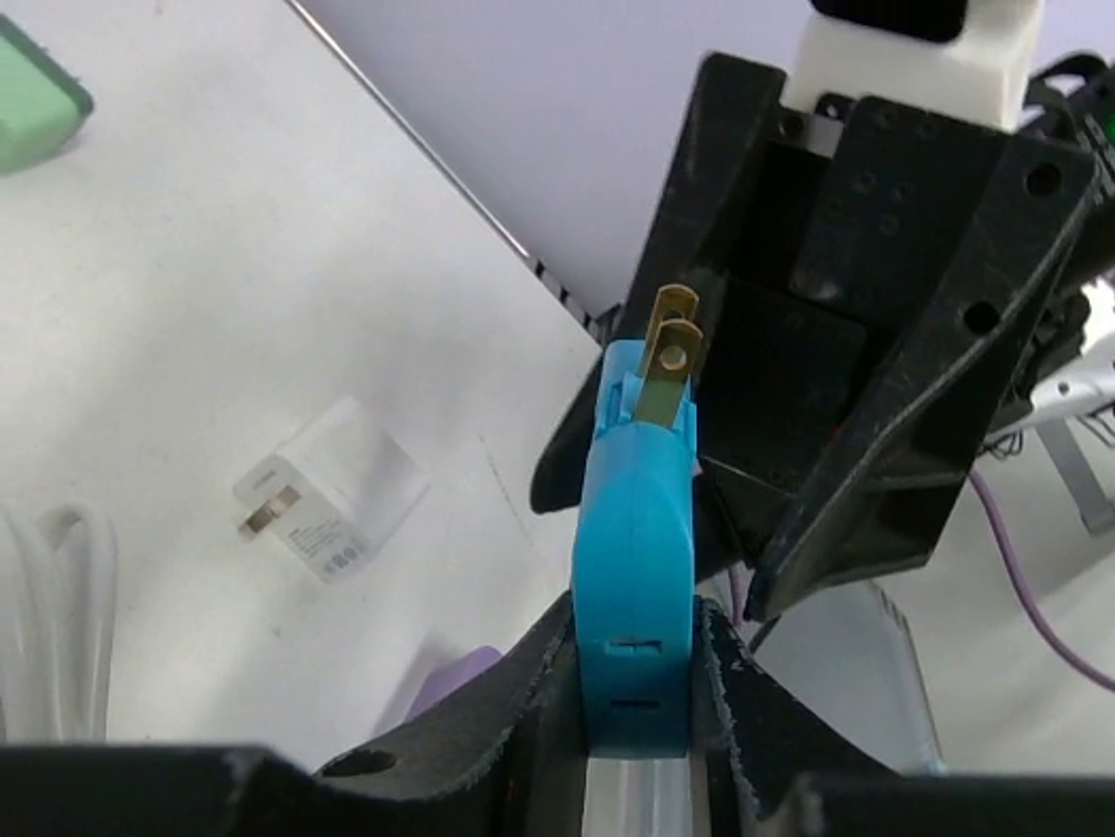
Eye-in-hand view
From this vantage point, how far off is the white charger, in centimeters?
Along the camera's viewing axis, the white charger is 31.6 centimeters out.
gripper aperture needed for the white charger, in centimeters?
Edge to edge, the white charger spans 6.1 centimeters.
